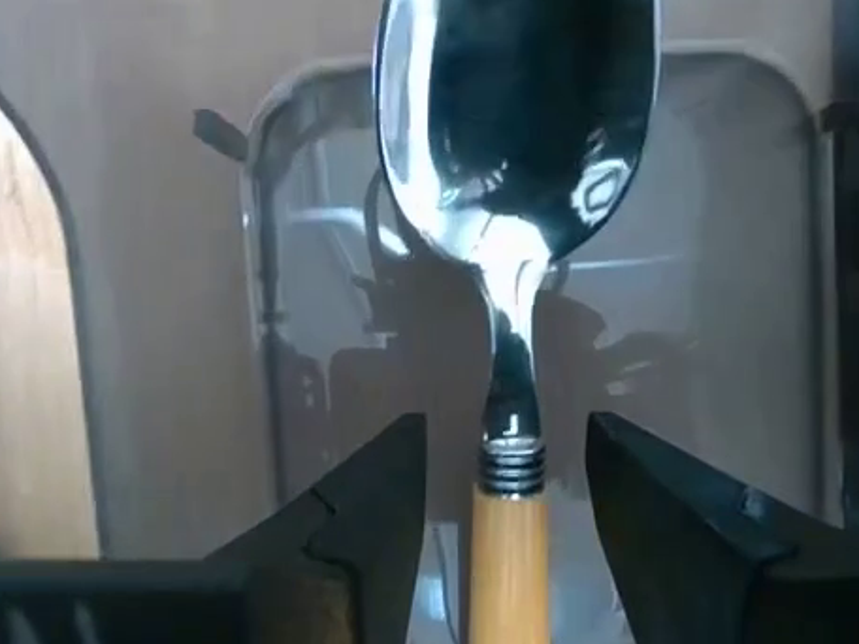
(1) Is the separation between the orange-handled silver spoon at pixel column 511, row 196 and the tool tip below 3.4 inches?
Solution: Yep.
